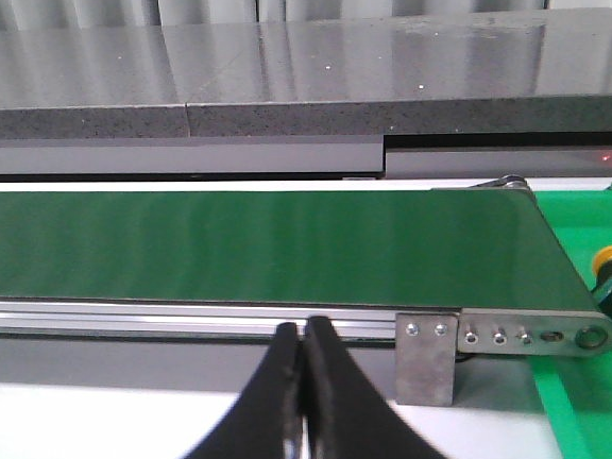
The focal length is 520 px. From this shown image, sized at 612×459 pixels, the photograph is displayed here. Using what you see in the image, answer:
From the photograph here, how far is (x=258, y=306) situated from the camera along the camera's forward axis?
0.991 ft

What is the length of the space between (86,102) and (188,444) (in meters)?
0.445

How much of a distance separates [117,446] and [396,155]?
0.406 m

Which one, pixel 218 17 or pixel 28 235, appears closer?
pixel 28 235

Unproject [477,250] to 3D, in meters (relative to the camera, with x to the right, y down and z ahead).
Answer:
(0.109, 0.013, 0.332)

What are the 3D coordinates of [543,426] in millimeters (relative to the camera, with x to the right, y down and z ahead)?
(133, 110, 296)

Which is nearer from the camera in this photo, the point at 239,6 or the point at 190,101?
the point at 190,101

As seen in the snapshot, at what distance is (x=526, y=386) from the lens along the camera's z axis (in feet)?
1.053

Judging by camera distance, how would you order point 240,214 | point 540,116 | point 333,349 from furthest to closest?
point 540,116
point 240,214
point 333,349

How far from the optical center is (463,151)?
572 millimetres

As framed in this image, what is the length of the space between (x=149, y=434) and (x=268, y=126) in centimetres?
35.1

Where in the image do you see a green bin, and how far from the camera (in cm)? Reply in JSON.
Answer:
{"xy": [589, 400], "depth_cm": 30.3}

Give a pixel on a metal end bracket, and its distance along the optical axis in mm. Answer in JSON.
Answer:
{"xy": [505, 341], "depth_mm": 279}

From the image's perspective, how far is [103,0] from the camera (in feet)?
3.885

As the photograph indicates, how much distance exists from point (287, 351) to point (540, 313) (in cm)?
21.8

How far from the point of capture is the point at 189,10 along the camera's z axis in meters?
1.166

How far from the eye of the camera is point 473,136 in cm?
56.8

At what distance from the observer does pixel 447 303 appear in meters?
0.288

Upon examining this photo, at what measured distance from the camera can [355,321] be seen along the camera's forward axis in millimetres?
297
